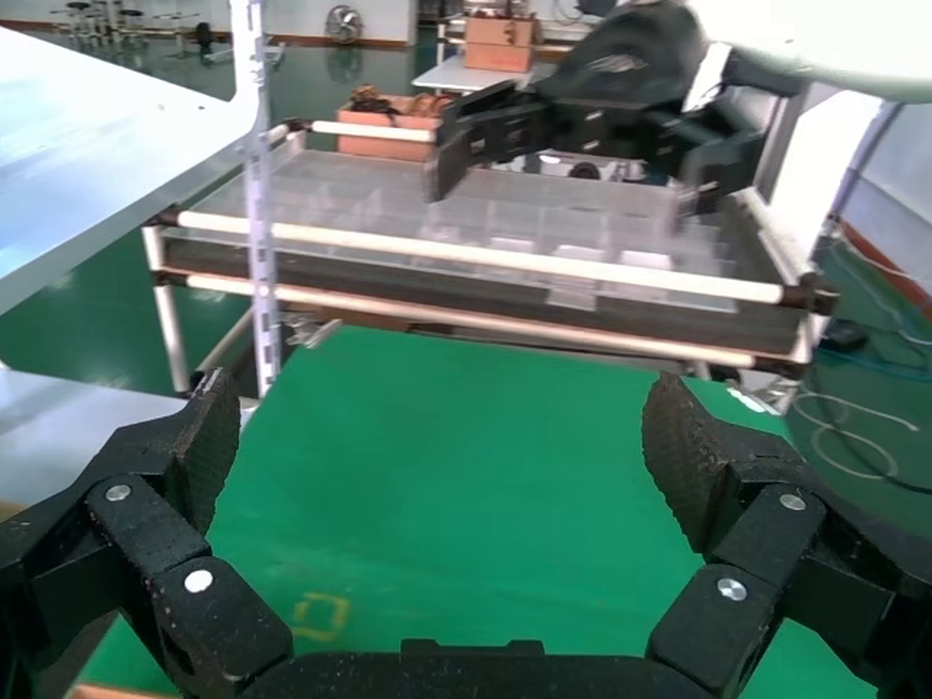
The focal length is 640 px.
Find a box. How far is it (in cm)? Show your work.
Pixel: (501, 40)
Edges: (464, 44), (533, 46)
Size in the image = √((533 − 464)² + (46 − 44)²) = 69 px
Actual size ≈ 45.2 cm
Distance from the camera = focal length × actual size ÷ size in the image = 640 × 45.2 ÷ 69 = 419.2 cm
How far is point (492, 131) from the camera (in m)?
0.310
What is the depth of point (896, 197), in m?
2.873
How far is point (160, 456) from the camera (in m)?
0.119
